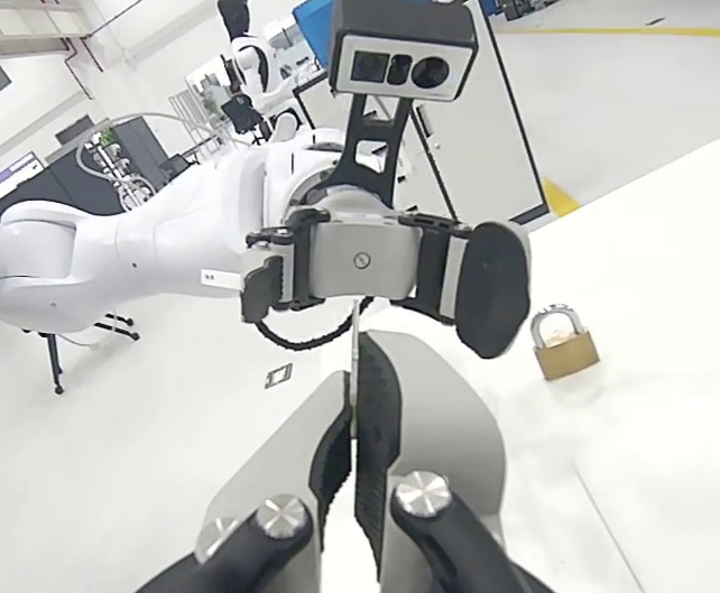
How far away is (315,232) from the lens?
27.3 centimetres

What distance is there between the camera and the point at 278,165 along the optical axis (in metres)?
0.42

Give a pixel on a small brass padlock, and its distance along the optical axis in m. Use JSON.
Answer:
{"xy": [569, 345], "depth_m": 0.425}

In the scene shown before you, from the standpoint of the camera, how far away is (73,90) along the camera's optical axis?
5.98 metres

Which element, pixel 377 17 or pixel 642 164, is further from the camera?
pixel 642 164

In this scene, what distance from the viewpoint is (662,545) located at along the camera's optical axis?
289mm

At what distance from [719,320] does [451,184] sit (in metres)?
1.67

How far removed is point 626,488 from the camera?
33.0cm

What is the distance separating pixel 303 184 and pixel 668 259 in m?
0.34

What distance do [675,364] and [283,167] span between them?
0.32 metres

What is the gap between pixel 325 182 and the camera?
1.128ft

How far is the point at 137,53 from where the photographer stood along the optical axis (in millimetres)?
6061

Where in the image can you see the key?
[356, 339]

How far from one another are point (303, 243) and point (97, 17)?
7.18m

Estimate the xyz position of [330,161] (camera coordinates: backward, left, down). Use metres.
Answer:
(-0.403, 0.018, -0.097)

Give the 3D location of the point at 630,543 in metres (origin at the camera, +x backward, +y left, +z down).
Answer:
(-0.298, -0.157, 0.139)

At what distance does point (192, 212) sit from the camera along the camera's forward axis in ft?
1.43
